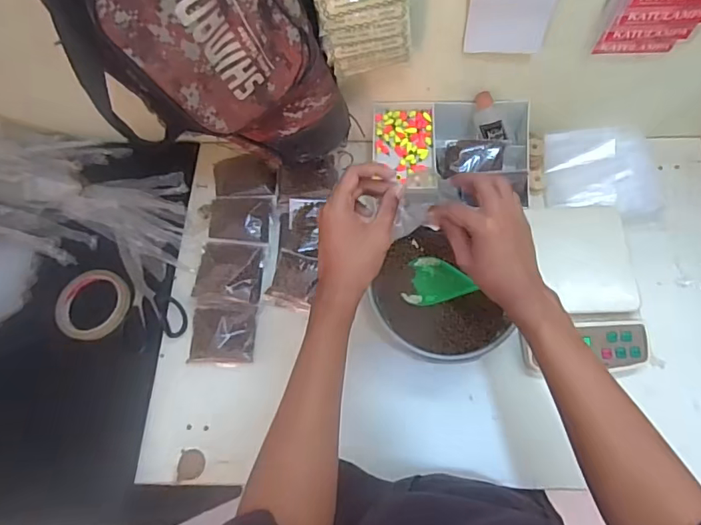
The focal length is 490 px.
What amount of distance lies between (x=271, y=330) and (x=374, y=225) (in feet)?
1.032

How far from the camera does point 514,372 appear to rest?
65.4 centimetres

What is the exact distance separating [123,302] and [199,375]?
0.155m

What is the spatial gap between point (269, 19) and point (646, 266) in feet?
2.001

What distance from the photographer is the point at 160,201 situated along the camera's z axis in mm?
773

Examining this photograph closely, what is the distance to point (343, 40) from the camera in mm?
505

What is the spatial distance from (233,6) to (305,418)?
0.350 metres

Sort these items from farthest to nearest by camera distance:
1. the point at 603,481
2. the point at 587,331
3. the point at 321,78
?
the point at 587,331 → the point at 321,78 → the point at 603,481

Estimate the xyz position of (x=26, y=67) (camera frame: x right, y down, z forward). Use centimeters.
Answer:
(-47.2, -29.0, 72.6)

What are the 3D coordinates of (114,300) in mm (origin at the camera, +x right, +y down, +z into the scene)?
(-335, 48, 745)

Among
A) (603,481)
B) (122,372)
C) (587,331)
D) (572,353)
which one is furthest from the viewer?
(122,372)

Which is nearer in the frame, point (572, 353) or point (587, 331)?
point (572, 353)

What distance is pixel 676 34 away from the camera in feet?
1.715

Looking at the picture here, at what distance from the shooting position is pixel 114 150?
2.685 feet

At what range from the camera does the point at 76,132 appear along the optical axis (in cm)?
80.7

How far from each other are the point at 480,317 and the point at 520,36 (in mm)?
357

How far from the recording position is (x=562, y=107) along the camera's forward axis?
0.749 m

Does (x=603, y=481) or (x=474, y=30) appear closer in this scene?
(x=603, y=481)

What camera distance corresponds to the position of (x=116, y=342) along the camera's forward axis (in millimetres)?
727

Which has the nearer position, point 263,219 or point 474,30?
point 474,30

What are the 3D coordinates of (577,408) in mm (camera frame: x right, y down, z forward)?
(188, 117, 413)

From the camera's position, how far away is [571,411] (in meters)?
0.416

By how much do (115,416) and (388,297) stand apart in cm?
39.1
